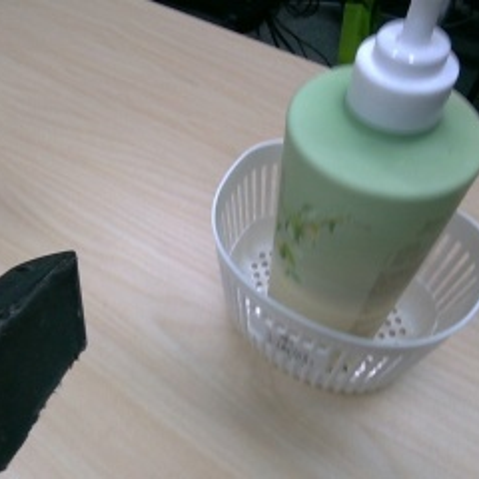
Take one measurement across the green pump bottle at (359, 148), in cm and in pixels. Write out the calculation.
True size ≈ 7.3 cm
Edge pixels: (290, 106), (455, 208)
Size in the image = sqrt((455 - 290)^2 + (208 - 106)^2) = 194 px
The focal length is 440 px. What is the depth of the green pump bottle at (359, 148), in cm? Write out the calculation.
Distance from the camera = focal length * true size / size in the image = 440 * 7.3 / 194 = 16.6 cm
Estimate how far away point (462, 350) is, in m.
0.312
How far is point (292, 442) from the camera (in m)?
0.273
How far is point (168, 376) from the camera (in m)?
0.296
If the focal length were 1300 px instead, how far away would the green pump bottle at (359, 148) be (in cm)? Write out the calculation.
Distance from the camera = focal length * true size / size in the image = 1300 * 7.3 / 194 = 48.9 cm
